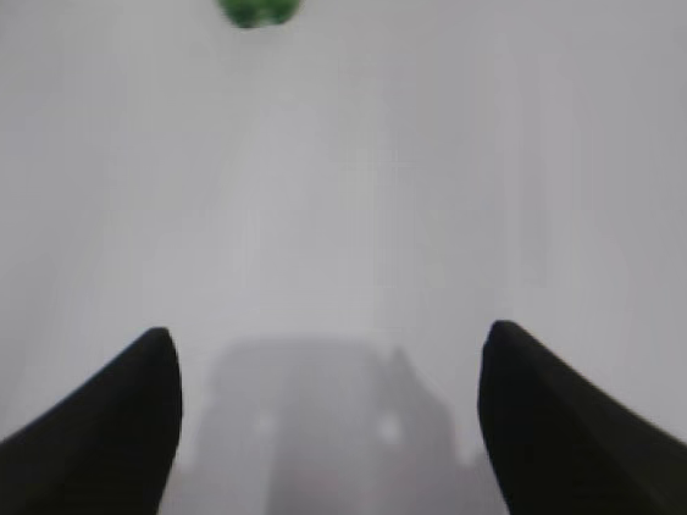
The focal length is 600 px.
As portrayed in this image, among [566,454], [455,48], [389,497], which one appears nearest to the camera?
[566,454]

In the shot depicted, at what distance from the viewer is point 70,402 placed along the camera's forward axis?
90 millimetres

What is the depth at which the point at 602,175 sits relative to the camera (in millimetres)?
327

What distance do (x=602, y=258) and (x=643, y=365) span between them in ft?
0.183

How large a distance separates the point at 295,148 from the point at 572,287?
0.164 m

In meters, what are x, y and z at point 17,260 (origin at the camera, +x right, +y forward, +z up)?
(-0.162, 0.300, -0.001)

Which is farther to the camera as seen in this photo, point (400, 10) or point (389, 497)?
point (400, 10)

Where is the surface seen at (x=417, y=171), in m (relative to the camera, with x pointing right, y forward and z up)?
(0.041, 0.328, 0.047)

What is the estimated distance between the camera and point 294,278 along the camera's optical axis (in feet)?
0.973

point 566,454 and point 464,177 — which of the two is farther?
point 464,177

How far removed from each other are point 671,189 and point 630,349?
3.90 inches

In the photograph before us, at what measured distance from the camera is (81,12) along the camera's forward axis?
0.387 meters

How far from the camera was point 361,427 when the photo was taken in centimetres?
26.3

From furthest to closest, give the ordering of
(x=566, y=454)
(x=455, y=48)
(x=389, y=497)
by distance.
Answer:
(x=455, y=48), (x=389, y=497), (x=566, y=454)

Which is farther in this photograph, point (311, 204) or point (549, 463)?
point (311, 204)

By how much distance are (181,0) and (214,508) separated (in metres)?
0.313

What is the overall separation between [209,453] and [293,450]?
36 millimetres

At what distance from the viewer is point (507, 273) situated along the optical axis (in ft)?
0.980

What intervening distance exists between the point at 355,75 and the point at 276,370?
189mm

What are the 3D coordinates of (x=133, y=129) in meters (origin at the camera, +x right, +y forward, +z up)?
(-0.120, 0.341, 0.073)

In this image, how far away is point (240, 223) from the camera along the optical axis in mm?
312

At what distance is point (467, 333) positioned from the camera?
28.4 cm

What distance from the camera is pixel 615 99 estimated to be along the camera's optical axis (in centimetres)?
35.2
